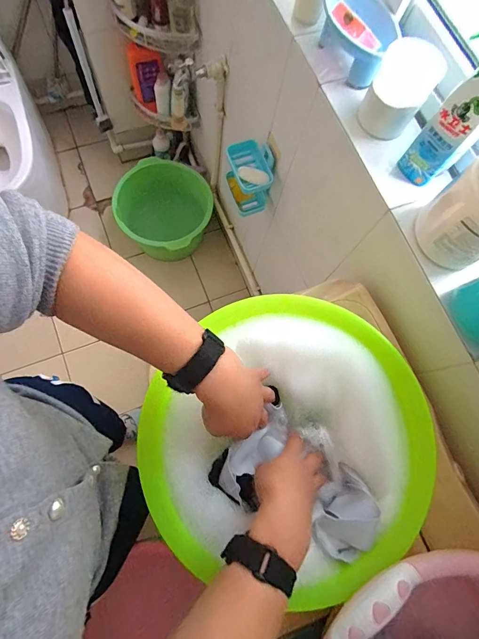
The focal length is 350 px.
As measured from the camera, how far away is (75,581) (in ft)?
0.81

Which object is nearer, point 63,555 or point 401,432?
point 63,555

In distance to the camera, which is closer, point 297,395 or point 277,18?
point 297,395

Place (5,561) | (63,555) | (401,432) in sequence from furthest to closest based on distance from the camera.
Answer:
1. (401,432)
2. (63,555)
3. (5,561)

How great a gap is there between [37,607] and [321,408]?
1.224ft

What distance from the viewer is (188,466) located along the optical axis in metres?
0.45

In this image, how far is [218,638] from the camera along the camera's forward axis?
279 millimetres

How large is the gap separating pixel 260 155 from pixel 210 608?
84.9cm

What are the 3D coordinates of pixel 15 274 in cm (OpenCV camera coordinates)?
(-15.5, -3.1, 24.3)

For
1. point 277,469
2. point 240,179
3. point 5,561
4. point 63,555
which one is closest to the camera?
point 5,561

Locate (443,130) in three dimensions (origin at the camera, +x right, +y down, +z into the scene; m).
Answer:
(0.268, -0.249, 0.462)

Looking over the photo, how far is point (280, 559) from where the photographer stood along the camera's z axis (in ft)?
1.06

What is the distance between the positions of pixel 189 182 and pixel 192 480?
1175mm

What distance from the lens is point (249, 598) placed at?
29.6cm

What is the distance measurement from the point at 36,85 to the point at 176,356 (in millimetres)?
1598

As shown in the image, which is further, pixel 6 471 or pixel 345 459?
pixel 345 459

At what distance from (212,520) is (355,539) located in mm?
176

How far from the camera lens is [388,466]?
0.46 meters

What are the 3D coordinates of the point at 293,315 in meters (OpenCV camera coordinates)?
(0.075, -0.006, 0.487)

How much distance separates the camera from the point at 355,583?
398mm

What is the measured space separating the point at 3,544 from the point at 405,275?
586 millimetres

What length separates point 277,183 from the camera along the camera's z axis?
2.828 feet

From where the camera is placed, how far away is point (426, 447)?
448 millimetres
